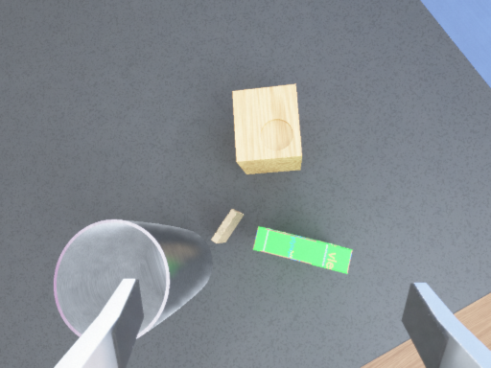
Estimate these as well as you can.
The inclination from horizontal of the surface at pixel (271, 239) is 0 deg.
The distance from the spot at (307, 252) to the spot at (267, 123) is 13.6 cm.
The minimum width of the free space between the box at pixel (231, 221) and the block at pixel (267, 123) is 4.4 cm.
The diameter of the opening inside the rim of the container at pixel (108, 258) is 8.3 cm.
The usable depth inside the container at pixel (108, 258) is 14.7 cm.
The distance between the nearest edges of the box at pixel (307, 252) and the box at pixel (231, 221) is 3.2 cm.
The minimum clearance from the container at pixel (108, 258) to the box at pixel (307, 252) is 5.8 cm.
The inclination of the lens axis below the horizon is 79 deg.
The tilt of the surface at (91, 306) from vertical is 1 deg.
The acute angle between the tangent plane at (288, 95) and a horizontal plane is 0 deg.
